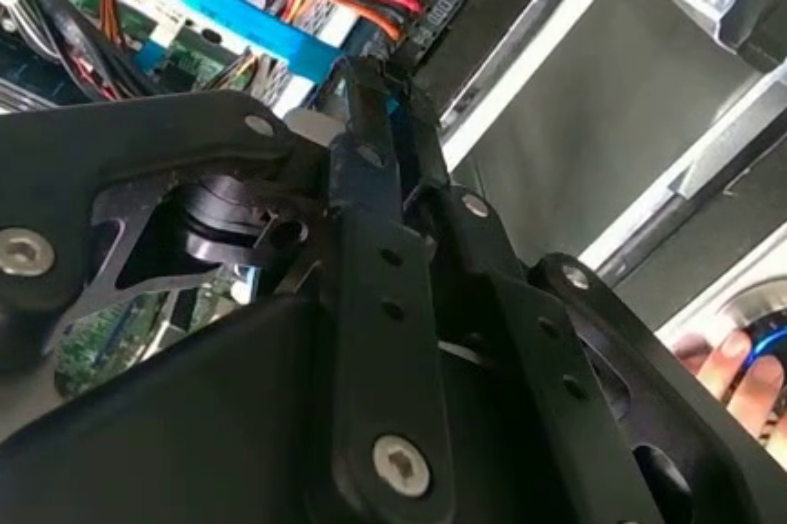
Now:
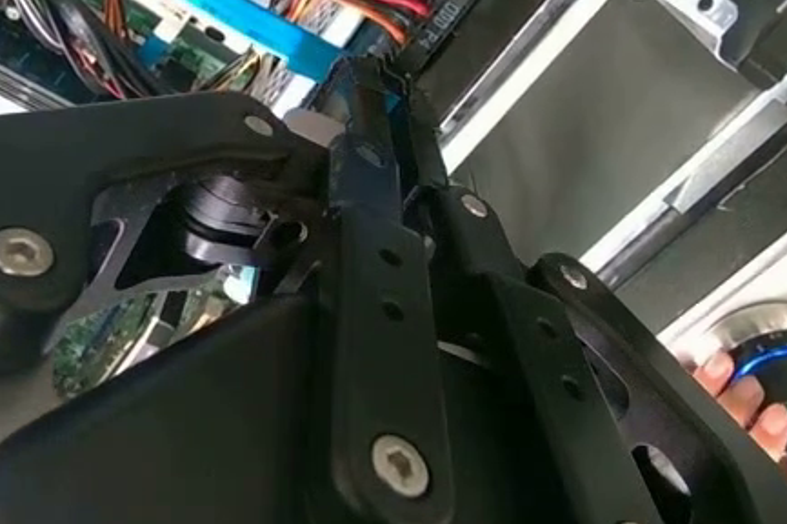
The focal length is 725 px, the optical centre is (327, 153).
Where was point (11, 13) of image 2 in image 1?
[7, 25]
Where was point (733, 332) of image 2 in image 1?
[745, 310]
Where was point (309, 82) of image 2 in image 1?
[309, 83]
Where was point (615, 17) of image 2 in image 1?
[613, 4]
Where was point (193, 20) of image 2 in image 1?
[189, 23]
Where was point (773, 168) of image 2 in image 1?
[778, 150]
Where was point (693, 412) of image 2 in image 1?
on the gripper
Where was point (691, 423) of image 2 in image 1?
on the gripper
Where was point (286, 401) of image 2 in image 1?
on the gripper
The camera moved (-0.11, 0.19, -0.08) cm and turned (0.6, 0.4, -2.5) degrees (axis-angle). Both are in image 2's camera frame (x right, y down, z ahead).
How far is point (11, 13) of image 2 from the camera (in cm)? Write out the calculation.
In image 1: (7, 25)
Lens distortion: small
Corrected for the turn = (7, 25) rotated by (-0.6, -0.4, 2.5) degrees = (7, 18)
Disparity in y = 18 - 13 = 5 px, too small to triangulate
Depth by eye ≈ 29.5 cm
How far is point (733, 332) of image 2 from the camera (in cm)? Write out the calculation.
In image 1: (745, 310)
Lens distortion: small
Corrected for the turn = (745, 310) rotated by (-0.6, -0.4, 2.5) degrees = (732, 335)
Disparity in y = 335 - 332 = 3 px, too small to triangulate
Depth by eye ≈ 39.3 cm
